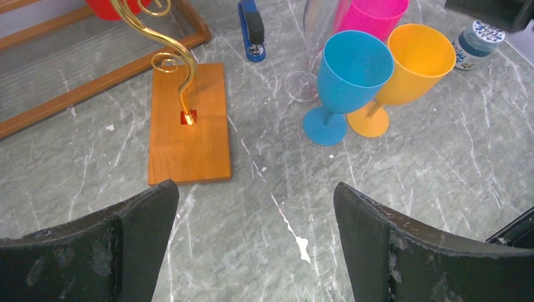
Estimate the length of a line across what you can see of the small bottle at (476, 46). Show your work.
Real size: about 6.3 cm
Endpoints: (462, 31), (486, 57)
Size in pixels = sqrt((486 - 462)^2 + (57 - 31)^2) = 35 px
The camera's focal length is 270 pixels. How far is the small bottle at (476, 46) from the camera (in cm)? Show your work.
Depth = focal length * real size / size in pixels = 270 * 6.3 / 35 = 48.6 cm
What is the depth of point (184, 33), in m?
0.52
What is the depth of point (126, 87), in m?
0.47
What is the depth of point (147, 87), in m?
0.47
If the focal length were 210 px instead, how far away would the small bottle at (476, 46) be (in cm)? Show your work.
Depth = focal length * real size / size in pixels = 210 * 6.3 / 35 = 37.8 cm
